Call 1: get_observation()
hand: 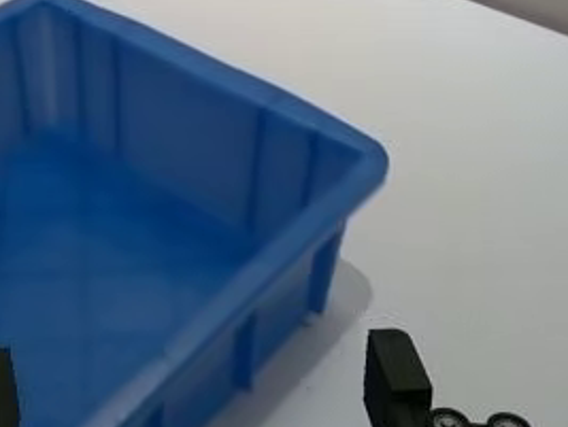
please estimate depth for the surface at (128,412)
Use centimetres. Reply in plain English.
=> The camera is separated from the surface at (128,412) by 21.1 cm.
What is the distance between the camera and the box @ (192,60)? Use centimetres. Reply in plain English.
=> The box @ (192,60) has a depth from the camera of 32.7 cm.
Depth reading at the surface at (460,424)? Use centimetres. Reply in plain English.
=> Seen from the camera, the surface at (460,424) lies at a depth of 15.8 cm.
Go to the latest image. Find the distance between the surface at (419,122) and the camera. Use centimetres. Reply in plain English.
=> From where the picture was taken, the surface at (419,122) is about 43.4 cm away.
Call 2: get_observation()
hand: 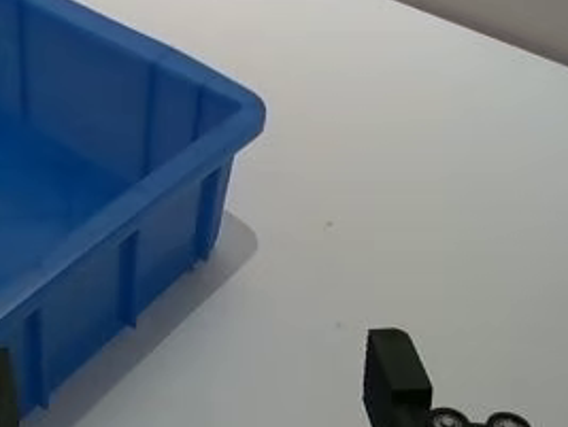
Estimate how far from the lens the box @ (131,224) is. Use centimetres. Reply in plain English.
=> From the viewpoint of this photo, the box @ (131,224) is 26.0 cm away.
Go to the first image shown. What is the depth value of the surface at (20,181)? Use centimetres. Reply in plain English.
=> The distance from the camera to the surface at (20,181) comes out to 36.1 cm.
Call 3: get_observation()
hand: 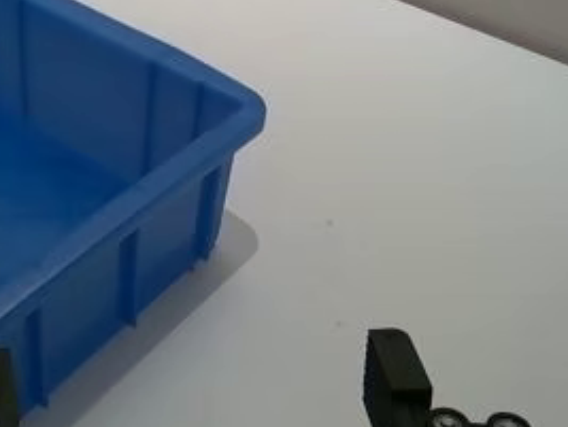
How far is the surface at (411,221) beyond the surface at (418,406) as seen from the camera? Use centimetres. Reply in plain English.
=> The depth of the surface at (411,221) exceeds that of the surface at (418,406) by 23.0 cm.
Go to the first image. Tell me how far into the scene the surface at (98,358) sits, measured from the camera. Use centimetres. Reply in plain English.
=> Looking through the camera, the surface at (98,358) is about 30.3 cm away.
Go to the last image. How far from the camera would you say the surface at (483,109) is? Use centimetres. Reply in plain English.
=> The range from the camera to the surface at (483,109) is 46.7 cm.
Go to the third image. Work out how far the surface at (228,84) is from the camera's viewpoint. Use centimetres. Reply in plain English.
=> The surface at (228,84) lies at roughly 31.8 cm from the camera.
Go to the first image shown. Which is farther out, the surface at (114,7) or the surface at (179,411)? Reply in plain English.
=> Of the surface at (114,7) and the surface at (179,411), the more distant from the viewpoint is the surface at (114,7).
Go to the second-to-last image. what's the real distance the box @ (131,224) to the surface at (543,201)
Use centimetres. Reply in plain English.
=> The vector from the box @ (131,224) to the surface at (543,201) has a length of 23.2 cm.
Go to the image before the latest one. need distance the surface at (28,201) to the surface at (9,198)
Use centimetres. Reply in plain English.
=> Between the surface at (28,201) and the surface at (9,198), the distance is 0.8 cm.
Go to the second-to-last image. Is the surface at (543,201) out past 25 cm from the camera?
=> Yep
